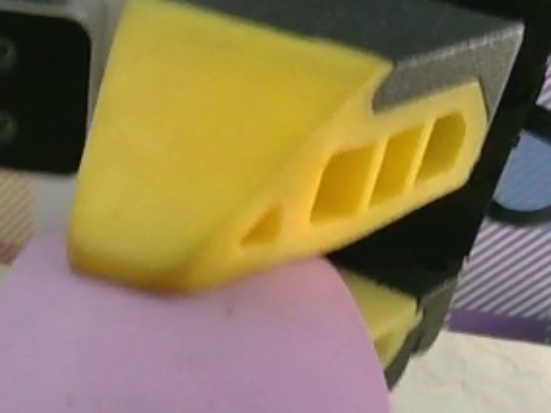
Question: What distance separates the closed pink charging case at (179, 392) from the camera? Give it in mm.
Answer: 70 millimetres or so.

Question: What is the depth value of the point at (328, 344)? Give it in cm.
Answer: Maybe 7.9 centimetres.

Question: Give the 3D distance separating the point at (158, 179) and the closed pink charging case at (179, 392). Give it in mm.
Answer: That's roughly 24 millimetres.

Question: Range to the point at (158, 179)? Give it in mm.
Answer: 83 millimetres from the camera.

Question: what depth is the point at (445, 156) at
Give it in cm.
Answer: Depth: 11.2 centimetres.

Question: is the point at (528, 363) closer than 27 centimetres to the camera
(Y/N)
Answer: N

